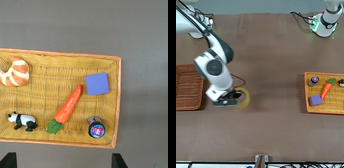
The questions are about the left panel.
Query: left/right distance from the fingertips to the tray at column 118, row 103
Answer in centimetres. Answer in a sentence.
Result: Centering the tool tip on the tray at column 118, row 103 calls for a sideways translation of 14.2 centimetres to the right.
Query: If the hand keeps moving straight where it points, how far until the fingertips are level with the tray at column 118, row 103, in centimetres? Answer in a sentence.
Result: The remaining forward travel before the fingers are even with the tray at column 118, row 103 is 32.6 centimetres.
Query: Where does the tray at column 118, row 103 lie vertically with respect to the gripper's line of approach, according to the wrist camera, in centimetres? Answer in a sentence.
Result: In the end effector frame, the vertical misalignment between the approach axis and the tray at column 118, row 103 is 2.7 centimetres up.
